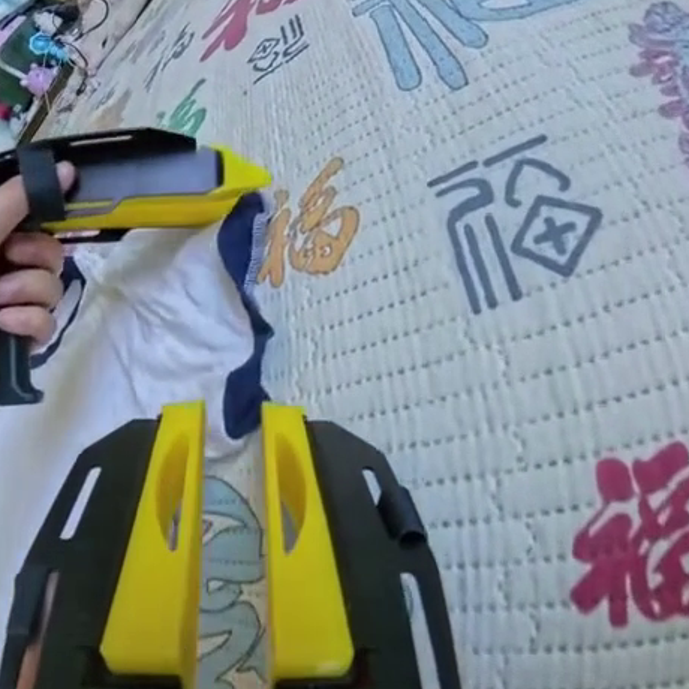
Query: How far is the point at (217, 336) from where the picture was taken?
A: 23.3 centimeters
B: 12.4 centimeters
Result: A
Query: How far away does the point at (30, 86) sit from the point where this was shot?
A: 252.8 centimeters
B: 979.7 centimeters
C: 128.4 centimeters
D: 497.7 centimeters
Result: C
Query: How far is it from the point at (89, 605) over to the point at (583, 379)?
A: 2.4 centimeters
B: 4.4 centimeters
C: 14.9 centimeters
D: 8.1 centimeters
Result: C
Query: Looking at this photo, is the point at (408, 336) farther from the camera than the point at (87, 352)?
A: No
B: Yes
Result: A
